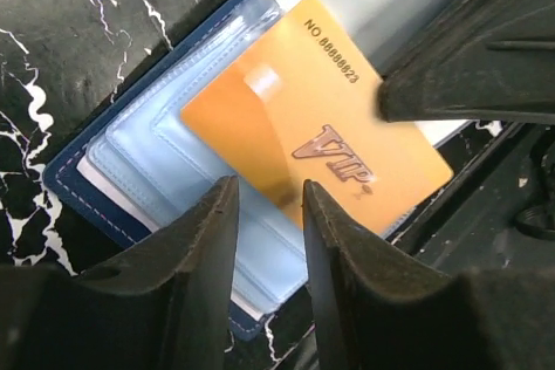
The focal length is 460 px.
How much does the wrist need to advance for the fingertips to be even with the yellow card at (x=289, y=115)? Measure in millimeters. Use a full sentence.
The forward offset of the yellow card at (x=289, y=115) from the gripper's fingertips along the gripper's axis is 15 millimeters.
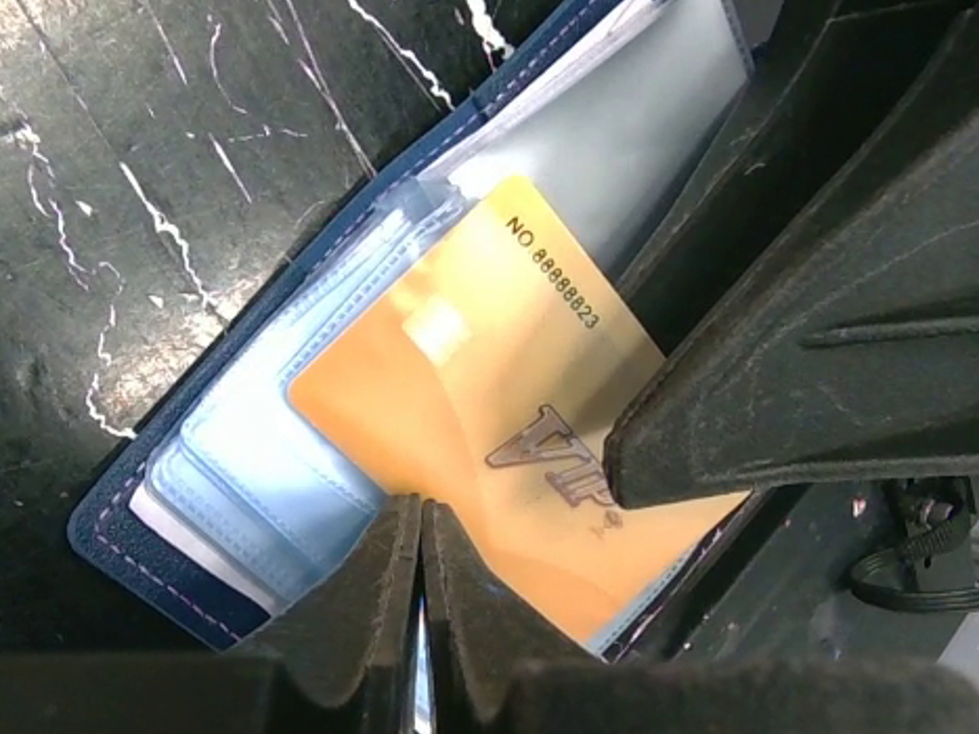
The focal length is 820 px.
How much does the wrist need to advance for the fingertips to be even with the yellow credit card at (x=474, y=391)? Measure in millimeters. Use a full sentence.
The forward offset of the yellow credit card at (x=474, y=391) from the gripper's fingertips along the gripper's axis is 14 millimeters.
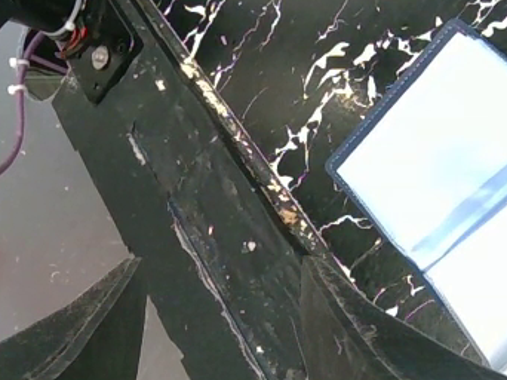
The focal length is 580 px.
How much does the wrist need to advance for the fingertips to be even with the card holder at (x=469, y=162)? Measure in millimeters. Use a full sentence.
The forward offset of the card holder at (x=469, y=162) from the gripper's fingertips along the gripper's axis is 108 millimeters.
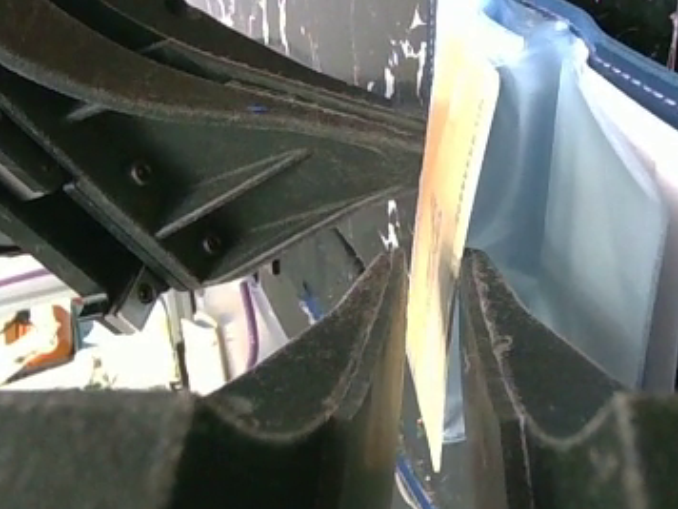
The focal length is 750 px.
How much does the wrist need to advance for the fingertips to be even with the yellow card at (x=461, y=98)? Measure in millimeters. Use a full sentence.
The forward offset of the yellow card at (x=461, y=98) from the gripper's fingertips along the gripper's axis is 23 millimeters.
